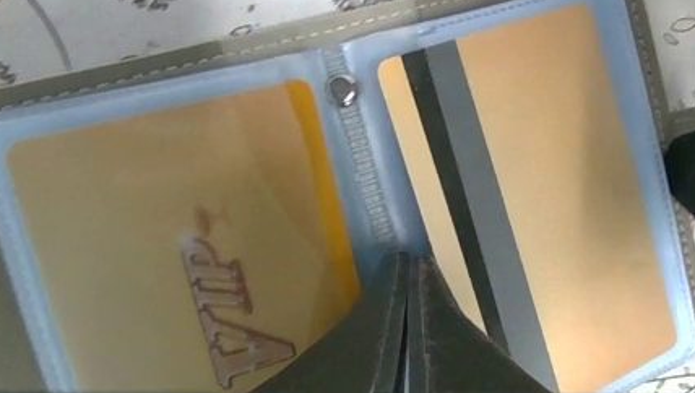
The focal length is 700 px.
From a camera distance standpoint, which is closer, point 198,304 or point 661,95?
point 198,304

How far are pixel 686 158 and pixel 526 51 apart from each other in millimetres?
44

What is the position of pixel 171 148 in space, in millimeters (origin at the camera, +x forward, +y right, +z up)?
(136, -33, 9)

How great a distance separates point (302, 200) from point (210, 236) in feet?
0.06

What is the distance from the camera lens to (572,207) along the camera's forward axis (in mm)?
155

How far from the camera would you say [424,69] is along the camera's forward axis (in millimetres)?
146

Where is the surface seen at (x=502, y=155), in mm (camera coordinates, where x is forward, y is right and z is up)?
(150, 34, 9)

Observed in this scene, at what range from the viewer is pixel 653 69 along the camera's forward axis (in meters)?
0.17

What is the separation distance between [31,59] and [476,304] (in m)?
0.10

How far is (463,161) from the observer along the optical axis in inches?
5.83

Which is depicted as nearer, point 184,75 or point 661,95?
point 184,75

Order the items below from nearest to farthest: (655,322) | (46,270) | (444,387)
(444,387) < (46,270) < (655,322)

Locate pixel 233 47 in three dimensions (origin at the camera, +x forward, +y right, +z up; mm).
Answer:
(142, -22, 30)

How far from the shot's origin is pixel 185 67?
0.14 meters

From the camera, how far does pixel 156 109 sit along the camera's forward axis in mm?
136

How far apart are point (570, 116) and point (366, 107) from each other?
48mm

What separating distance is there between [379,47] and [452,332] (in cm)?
7.0

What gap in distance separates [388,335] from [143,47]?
0.08 m

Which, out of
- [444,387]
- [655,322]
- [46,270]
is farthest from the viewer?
[655,322]

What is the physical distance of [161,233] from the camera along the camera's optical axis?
13.5cm

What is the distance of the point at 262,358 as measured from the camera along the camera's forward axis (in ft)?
0.46

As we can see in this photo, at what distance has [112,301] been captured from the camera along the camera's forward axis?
0.13m
